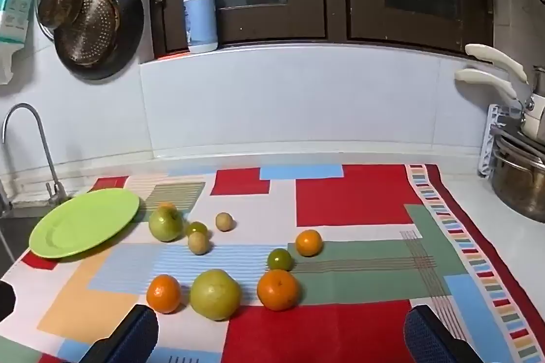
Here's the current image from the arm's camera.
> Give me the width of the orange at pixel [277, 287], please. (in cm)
4.2
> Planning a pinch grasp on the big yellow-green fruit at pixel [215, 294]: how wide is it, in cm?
5.0
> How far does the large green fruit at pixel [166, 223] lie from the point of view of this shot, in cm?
38.7
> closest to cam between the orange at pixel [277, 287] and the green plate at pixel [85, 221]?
orange
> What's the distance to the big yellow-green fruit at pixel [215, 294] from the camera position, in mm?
268
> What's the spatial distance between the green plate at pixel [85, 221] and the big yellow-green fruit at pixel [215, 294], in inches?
13.8
